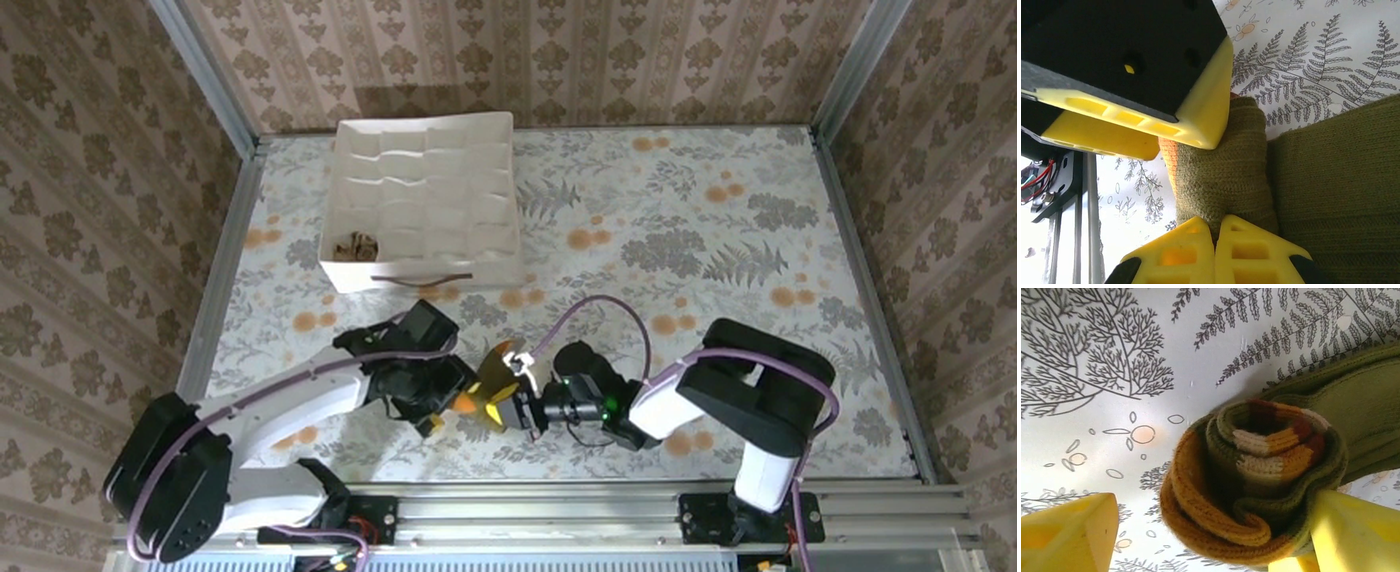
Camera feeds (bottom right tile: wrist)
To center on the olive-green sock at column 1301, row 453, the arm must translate right.
